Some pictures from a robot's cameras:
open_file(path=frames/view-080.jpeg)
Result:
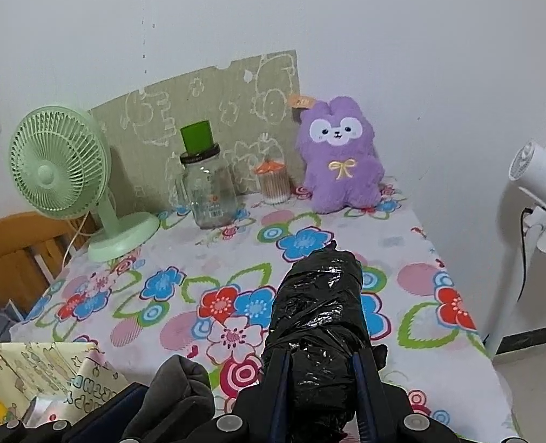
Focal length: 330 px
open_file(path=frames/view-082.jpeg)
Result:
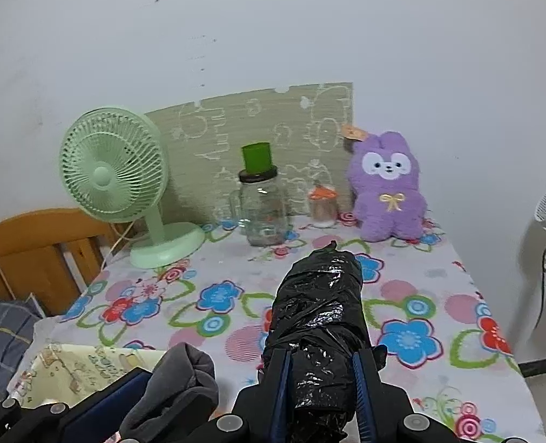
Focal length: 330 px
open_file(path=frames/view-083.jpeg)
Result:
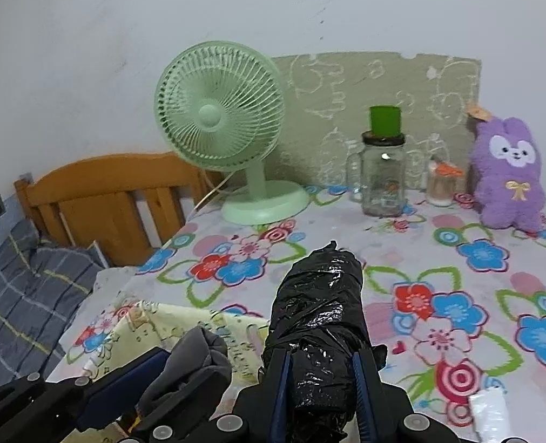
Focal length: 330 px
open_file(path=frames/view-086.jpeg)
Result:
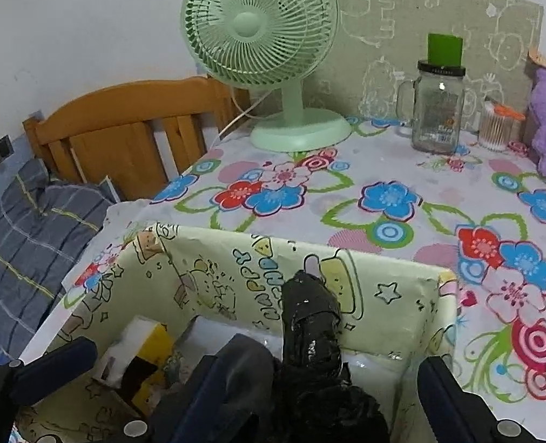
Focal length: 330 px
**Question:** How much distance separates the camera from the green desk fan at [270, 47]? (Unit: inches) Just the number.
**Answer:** 15.3

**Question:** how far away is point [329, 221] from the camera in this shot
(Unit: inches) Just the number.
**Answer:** 13.9

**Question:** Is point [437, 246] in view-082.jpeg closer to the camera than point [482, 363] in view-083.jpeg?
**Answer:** no

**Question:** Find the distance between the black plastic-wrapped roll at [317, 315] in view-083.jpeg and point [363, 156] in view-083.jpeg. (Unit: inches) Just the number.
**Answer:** 17.2

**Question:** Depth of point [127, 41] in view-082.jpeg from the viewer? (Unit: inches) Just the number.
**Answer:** 24.5

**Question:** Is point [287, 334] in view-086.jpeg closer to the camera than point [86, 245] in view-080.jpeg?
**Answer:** yes

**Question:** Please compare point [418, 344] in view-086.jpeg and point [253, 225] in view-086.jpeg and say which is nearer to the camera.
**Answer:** point [418, 344] in view-086.jpeg

